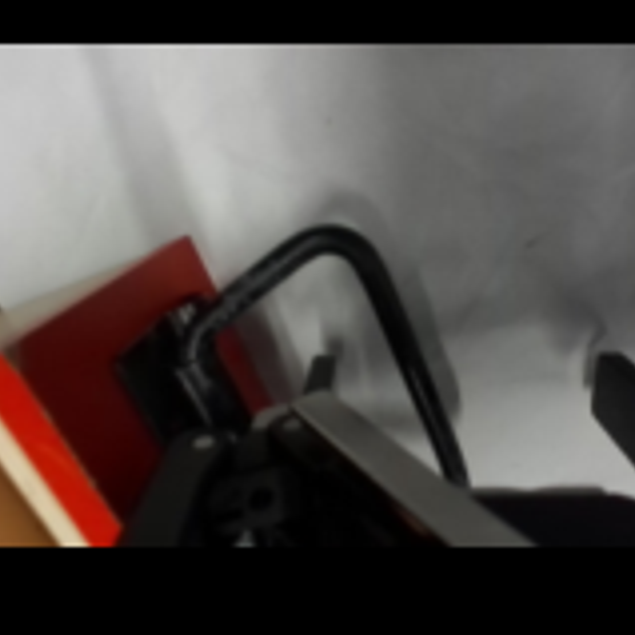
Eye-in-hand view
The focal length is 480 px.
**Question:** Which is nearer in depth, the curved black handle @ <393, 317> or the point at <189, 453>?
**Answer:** the point at <189, 453>

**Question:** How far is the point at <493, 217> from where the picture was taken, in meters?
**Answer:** Roughly 0.14 m.

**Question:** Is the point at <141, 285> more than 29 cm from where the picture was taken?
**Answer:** No.

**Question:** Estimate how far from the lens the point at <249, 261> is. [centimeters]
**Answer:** About 17 cm.

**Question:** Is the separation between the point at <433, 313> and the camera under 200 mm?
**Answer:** Yes.

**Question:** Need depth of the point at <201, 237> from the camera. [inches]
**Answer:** The camera is 7 in from the point at <201, 237>.

